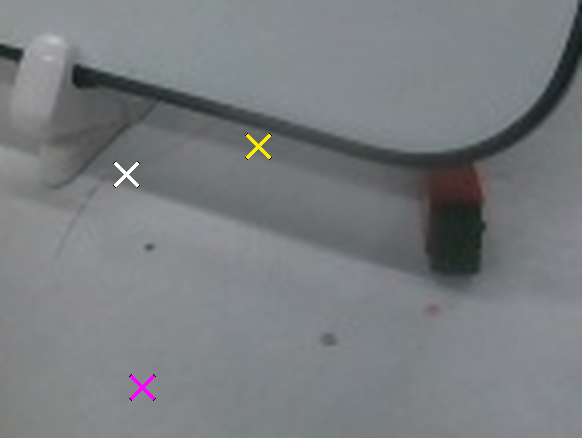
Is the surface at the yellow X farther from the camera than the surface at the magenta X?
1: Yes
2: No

1: Yes

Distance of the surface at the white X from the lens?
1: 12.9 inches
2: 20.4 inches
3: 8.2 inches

3: 8.2 inches

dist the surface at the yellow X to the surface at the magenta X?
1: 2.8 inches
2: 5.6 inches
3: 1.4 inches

1: 2.8 inches

